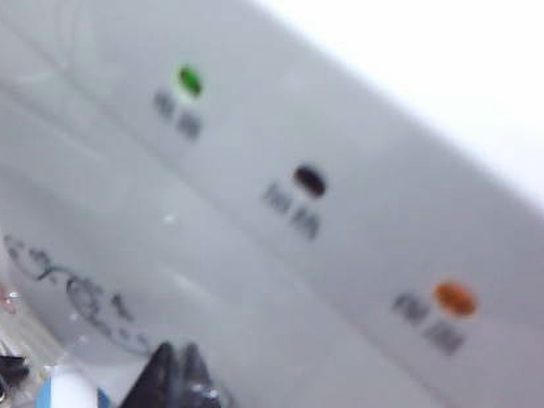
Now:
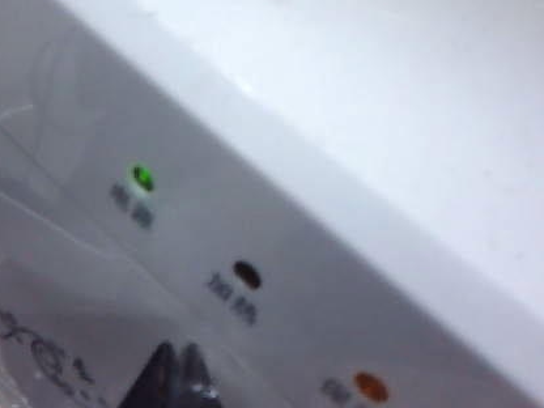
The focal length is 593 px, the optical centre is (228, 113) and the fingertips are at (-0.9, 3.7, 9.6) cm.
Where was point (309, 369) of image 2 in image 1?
[379, 287]
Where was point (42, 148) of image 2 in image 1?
[77, 63]
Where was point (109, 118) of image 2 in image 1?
[151, 14]
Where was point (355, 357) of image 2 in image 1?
[436, 263]
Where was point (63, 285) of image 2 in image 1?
[99, 215]
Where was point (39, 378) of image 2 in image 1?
[75, 320]
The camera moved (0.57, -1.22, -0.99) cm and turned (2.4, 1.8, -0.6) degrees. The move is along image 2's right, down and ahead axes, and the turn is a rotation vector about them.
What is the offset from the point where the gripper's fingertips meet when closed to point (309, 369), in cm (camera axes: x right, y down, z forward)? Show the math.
In image 1: (379, 287)
Lens distortion: small
With the camera's turn undone = (379, 287) rotated by (-2.4, -1.8, 0.6) degrees = (359, 314)
Shift in y = 314 - 369 = -55 px
Pixels from centre = 314 - 113 = 201 px
Depth = (focal length * move down - pixels from centre * move ahead) / shift = (593 * (-1.22) - 201 * (-0.99)) / (-55) = (-723.46 - (-198.99)) / (-55) = -524.47 / (-55) = 9.5 cm
Right of the camera = (x - centre x) * depth / focal length = (309 - 228) * 9.5 / 593 = 1.3 cm
Down from the camera = (y - centre y) * depth / focal length = (369 - 113) * 9.5 / 593 = 4.1 cm
From the fingertips = (right, down, depth) - fingertips = (1.3, 4.1, 9.5) - (-0.9, 3.7, 9.6) = (2.2, 0.4, -0.1) cm
Would closing now pinch that exact spot? maybe
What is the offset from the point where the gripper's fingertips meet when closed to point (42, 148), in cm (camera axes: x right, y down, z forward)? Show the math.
In image 1: (77, 63)
Lens distortion: small
With the camera's turn undone = (77, 63) rotated by (-2.4, -1.8, 0.6) degrees = (58, 86)
Shift in y = 86 - 148 = -62 px
Pixels from centre = 86 - 113 = -27 px
Depth = (focal length * move down - pixels from centre * move ahead) / shift = (593 * (-1.22) - (-27) * (-0.99)) / (-62) = (-723.46 - 26.73) / (-62) = -750.19 / (-62) = 12.1 cm
Right of the camera = (x - centre x) * depth / focal length = (42 - 228) * 12.1 / 593 = -3.8 cm
Down from the camera = (y - centre y) * depth / focal length = (148 - 113) * 12.1 / 593 = 0.7 cm
From the fingertips = (right, down, depth) - fingertips = (-3.8, 0.7, 12.1) - (-0.9, 3.7, 9.6) = (-2.9, -3.0, 2.5) cm
Would closing now pinch that exact spot? no
